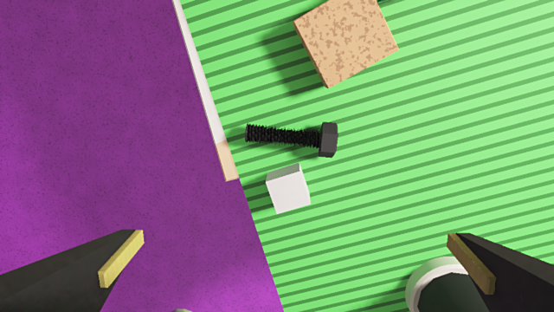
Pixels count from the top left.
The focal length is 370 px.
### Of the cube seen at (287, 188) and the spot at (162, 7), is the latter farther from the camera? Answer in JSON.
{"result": true}

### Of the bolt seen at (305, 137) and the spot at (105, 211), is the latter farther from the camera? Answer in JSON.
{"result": true}

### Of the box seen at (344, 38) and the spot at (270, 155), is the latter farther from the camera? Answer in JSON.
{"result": true}

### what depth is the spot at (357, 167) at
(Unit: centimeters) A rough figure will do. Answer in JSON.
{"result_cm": 39}

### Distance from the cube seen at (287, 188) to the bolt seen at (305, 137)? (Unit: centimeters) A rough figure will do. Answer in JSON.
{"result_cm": 5}

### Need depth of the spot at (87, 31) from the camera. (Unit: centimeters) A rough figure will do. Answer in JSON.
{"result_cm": 103}

